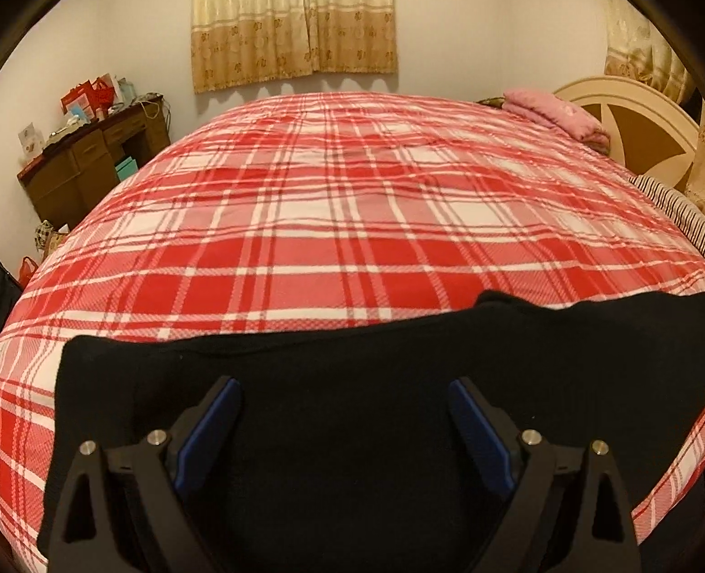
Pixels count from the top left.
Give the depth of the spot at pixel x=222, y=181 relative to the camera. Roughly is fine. 0.27m.
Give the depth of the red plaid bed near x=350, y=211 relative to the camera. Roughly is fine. 0.23m.
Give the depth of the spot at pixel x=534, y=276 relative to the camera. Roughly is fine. 0.18m.
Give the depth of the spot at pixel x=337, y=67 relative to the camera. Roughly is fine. 1.52m.
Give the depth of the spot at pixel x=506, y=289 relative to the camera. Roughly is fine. 0.17m.
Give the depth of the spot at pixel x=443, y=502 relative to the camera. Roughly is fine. 0.07m.
